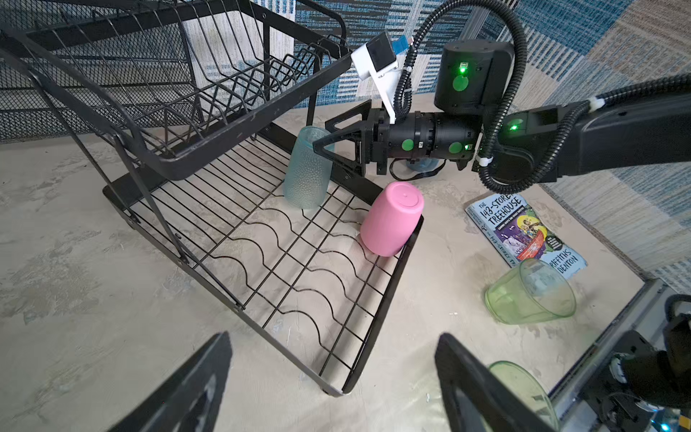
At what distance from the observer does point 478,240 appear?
0.497 m

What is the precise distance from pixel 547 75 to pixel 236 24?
75.9cm

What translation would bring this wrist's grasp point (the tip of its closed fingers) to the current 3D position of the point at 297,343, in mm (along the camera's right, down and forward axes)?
(-50, 118, 230)

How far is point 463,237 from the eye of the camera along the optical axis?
493 millimetres

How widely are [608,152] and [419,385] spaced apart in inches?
12.81

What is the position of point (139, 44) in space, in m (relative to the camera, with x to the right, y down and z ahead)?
(-0.330, -0.262, 0.408)

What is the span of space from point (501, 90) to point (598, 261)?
21.17 inches

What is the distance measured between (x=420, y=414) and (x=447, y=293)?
0.174 metres

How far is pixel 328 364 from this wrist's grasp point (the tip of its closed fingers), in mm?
264

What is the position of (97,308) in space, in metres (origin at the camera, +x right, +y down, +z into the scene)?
(-0.303, 0.119, 0.310)

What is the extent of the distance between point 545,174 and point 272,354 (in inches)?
14.82

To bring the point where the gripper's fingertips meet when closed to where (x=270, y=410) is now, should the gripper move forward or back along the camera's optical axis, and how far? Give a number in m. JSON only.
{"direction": "forward", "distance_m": 0.190}

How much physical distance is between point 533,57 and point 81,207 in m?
1.030

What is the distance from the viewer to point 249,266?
36.5cm

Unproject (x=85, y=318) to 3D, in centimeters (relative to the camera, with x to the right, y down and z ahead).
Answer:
(-31.1, 12.8, 30.2)

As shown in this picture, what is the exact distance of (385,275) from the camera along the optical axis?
0.399 meters

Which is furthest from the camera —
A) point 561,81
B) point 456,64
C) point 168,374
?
point 561,81

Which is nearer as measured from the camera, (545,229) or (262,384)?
(262,384)

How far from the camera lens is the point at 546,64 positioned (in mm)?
618

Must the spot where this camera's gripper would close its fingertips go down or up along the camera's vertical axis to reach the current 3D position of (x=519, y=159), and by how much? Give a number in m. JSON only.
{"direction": "up", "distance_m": 0.101}

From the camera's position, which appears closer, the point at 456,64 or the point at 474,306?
the point at 456,64

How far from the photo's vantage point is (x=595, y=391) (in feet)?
1.208

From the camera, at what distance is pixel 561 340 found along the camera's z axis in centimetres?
40.8

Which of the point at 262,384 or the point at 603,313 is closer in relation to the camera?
the point at 262,384

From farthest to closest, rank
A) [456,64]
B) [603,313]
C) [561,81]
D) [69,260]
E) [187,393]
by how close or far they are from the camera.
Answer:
[561,81], [603,313], [69,260], [456,64], [187,393]

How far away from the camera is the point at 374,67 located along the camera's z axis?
0.285m

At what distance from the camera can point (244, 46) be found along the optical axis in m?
0.519
